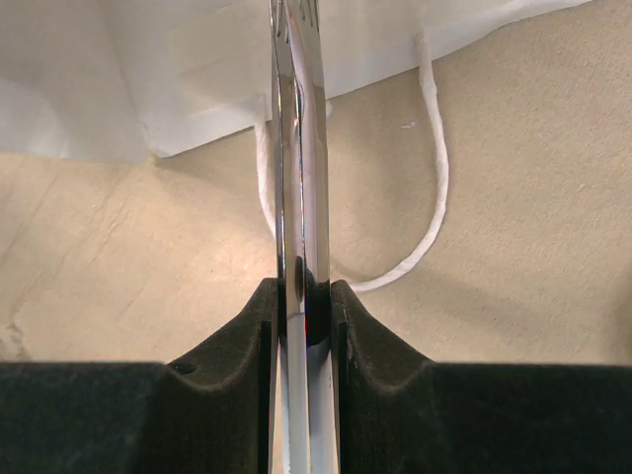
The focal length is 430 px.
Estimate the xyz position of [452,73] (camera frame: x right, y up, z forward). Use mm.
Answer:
(57, 68, 178)

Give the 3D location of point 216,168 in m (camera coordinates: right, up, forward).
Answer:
(-0.049, 0.034, 0.209)

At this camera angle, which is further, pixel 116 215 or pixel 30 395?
pixel 116 215

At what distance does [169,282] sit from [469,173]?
0.16 meters

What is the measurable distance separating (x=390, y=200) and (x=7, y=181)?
0.708ft

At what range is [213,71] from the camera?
0.652 ft

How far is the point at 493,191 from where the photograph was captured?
0.18 meters

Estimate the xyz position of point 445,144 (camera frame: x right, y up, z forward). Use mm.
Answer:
(56, 40, 184)

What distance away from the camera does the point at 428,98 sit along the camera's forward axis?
0.18 metres

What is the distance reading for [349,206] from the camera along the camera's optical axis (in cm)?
19.8

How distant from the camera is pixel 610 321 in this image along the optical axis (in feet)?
0.60

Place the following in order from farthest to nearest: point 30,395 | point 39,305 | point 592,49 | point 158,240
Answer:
point 39,305 → point 158,240 → point 592,49 → point 30,395

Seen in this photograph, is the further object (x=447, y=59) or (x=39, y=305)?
(x=39, y=305)

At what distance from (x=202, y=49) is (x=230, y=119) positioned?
0.03m

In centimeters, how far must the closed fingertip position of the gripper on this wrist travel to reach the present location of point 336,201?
6.1

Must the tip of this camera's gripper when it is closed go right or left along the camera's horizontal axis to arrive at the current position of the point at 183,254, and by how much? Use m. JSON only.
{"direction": "left", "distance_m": 0.066}

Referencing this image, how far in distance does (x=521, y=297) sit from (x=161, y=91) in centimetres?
19.5

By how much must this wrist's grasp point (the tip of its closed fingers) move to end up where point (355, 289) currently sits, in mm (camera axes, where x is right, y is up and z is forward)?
(22, -7, 55)

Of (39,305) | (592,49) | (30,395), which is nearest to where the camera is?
(30,395)

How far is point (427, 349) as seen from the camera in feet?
0.67

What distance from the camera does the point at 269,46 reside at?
0.625 feet

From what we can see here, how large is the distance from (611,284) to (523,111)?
8.2 cm

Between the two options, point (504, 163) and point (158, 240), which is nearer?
point (504, 163)

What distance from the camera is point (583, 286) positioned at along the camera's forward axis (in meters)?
0.18

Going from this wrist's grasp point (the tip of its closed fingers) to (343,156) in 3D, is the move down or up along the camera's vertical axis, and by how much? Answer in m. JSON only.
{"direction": "up", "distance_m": 0.054}

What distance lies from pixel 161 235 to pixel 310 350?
12.8 centimetres

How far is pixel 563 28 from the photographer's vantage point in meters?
0.17
